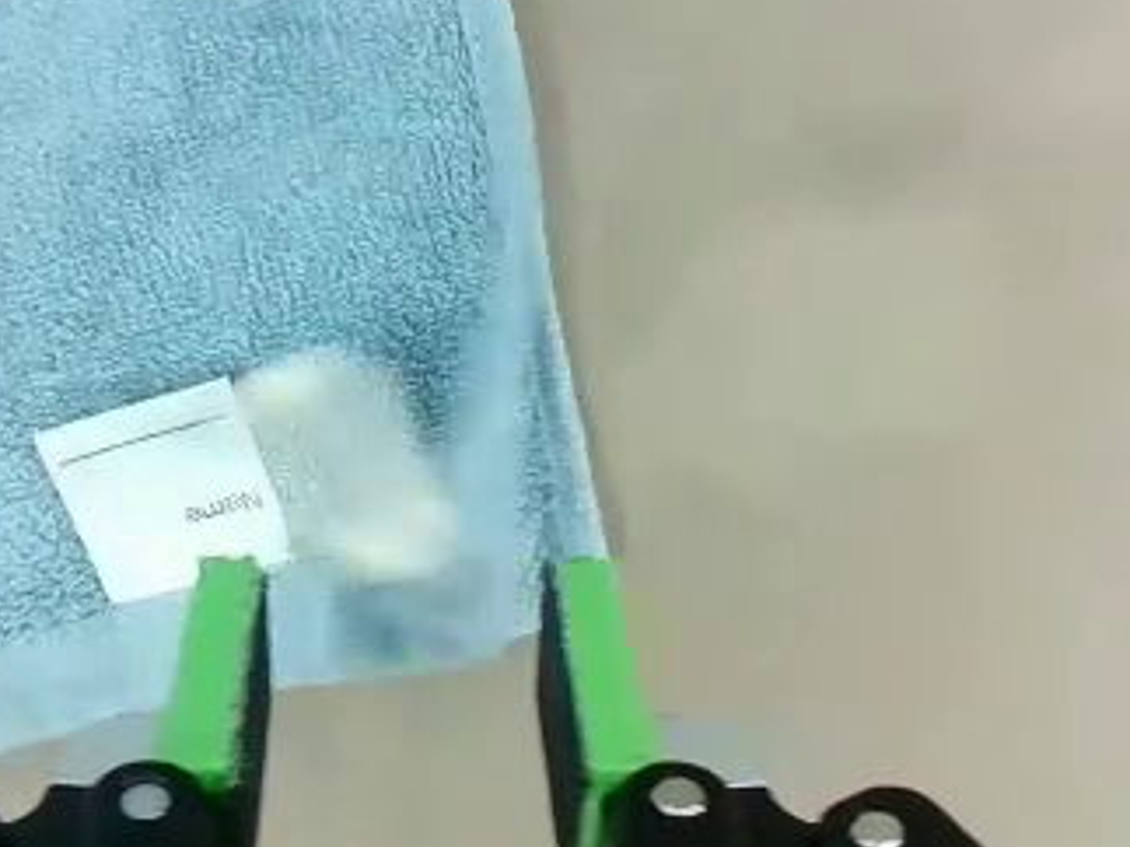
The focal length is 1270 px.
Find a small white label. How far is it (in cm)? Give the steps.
Position in the image: (166, 484)
Edges: (73, 522), (265, 466)
Span in pixels = sqrt((265 - 73)^2 + (522 - 466)^2) = 200 px
Real span: about 3.3 cm
Depth = focal length * real span / span in pixels = 1270 * 3.3 / 200 = 21.0 cm
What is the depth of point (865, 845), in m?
0.097
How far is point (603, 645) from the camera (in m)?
0.133
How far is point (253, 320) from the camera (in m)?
0.192
